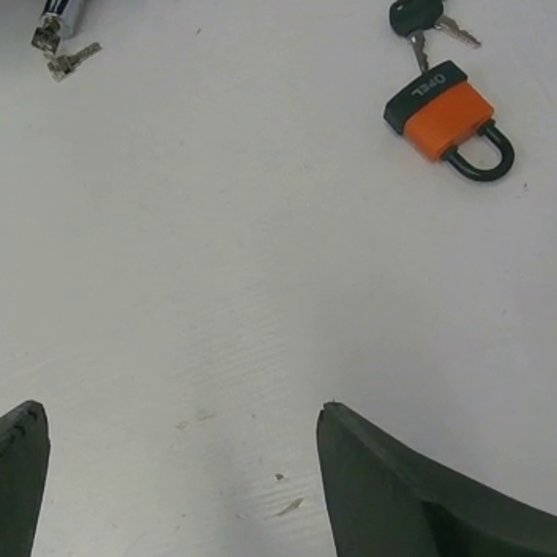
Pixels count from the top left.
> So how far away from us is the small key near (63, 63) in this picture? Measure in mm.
around 440 millimeters
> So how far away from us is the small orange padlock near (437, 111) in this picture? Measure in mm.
around 337 millimeters
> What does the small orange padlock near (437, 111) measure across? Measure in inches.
around 1.7 inches
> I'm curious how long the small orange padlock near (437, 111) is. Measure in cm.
around 7.4 centimeters
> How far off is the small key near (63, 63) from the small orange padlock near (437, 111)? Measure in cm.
around 26.0 centimeters
